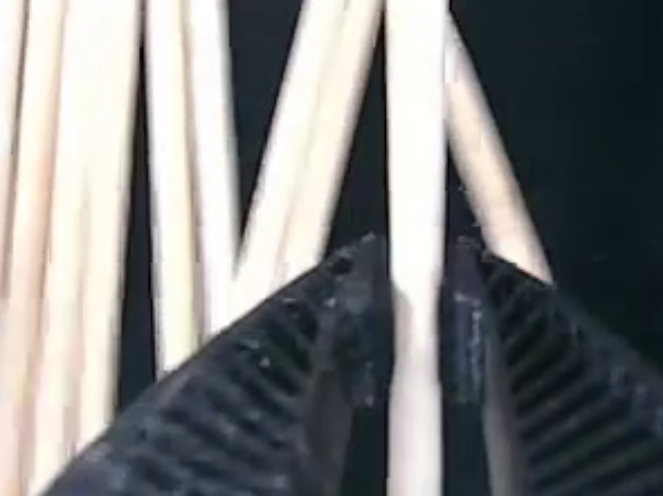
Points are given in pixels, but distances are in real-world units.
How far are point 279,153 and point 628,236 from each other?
0.059 m

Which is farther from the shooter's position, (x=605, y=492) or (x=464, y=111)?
(x=464, y=111)

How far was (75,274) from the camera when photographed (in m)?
0.176

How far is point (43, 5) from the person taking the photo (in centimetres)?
17.2

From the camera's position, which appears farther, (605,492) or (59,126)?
(59,126)

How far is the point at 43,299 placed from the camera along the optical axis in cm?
17.8

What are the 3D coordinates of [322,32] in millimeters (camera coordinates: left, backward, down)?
(2, -167, -35)

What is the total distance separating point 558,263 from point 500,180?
0.017 metres

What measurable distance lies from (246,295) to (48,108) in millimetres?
45

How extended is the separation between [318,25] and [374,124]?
19 mm

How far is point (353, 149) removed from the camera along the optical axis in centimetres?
16.9

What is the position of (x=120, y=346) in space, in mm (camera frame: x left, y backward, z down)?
(34, -178, 16)

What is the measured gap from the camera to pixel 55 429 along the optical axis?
0.586 ft

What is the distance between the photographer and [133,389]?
0.586 ft

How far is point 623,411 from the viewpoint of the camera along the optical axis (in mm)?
103

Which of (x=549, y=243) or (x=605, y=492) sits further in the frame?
(x=549, y=243)

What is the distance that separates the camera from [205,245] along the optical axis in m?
0.173

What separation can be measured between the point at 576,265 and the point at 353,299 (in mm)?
57

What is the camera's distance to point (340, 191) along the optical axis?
170 mm

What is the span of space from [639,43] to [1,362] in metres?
0.117

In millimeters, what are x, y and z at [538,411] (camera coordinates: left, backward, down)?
(-21, -107, 17)
